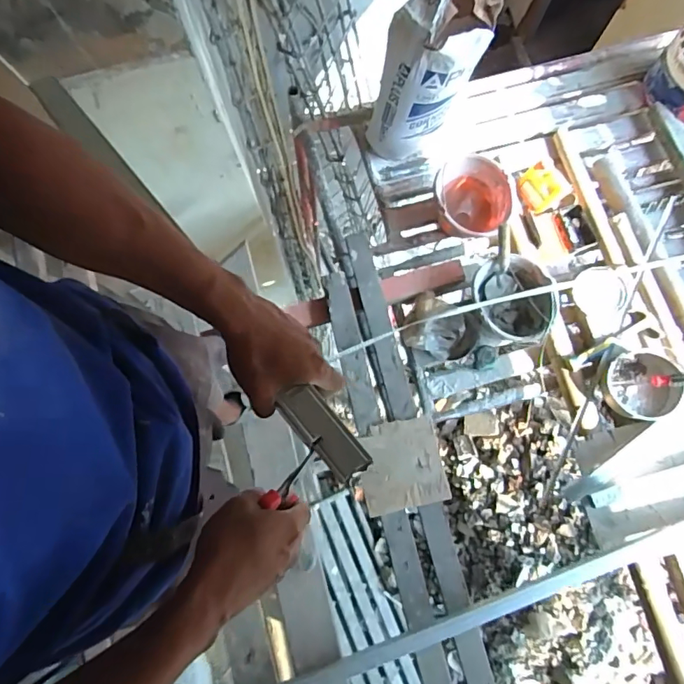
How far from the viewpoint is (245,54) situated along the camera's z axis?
1346 mm

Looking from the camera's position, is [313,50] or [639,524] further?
[313,50]

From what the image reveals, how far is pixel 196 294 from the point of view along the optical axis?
1.275 ft

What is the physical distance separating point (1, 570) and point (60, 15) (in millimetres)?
989

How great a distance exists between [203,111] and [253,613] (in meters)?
1.259

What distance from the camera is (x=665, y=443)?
52.33 inches

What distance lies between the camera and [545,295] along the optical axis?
135.6 centimetres

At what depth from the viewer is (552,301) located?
4.456 feet

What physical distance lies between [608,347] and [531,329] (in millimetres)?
221

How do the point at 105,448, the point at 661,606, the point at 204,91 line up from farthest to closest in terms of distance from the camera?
the point at 661,606, the point at 204,91, the point at 105,448

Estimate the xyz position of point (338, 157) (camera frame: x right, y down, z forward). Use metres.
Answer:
(-0.014, -0.824, 2.162)

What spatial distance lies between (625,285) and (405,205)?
707 mm

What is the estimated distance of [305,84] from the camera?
173.6cm

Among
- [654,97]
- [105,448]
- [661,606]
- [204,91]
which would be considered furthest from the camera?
[654,97]

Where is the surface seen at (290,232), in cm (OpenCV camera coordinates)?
(-24.1, -51.3, 227.6)

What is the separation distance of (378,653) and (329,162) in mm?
1884

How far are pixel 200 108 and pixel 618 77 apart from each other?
4.785ft

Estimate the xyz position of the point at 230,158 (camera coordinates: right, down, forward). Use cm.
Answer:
(-32.3, -53.1, 140.6)

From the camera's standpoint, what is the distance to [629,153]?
64.36 inches

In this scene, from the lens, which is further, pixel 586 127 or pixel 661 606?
pixel 586 127

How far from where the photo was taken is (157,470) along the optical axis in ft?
1.309

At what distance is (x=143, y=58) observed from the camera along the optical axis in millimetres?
1008

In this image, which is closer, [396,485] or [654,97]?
[396,485]
